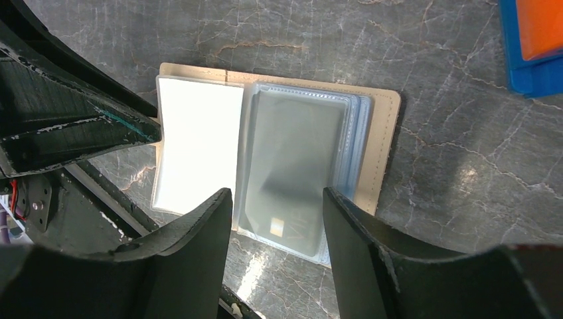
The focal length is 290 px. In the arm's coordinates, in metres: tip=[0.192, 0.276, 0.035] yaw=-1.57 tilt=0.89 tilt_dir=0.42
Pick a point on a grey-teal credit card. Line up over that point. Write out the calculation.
Grey-teal credit card: pixel (295, 152)
Spot straight below the gripper: (290, 188)
Gap right in the image ≈ 0.004 m
Gap up in the image ≈ 0.021 m
Image right, in the arm's axes = (cos(yaw), sin(yaw)) = (cos(-1.57), sin(-1.57)) = (0.001, -1.000)
Image up, in the arm's axes = (-sin(yaw), cos(yaw)) = (1.000, 0.001)
Move = gap right × image right + gap up × image up = 0.004 × (0.001, -1.000) + 0.021 × (1.000, 0.001) = (0.021, -0.004) m
New position = tip + move = (0.192, 0.276) + (0.021, -0.004) = (0.213, 0.272) m
Distance to move = √(0.021² + (-0.004)²) = 0.021 m
Lined up to begin with (within 0.02 m)? 0.021 ≥ 0.02, so no
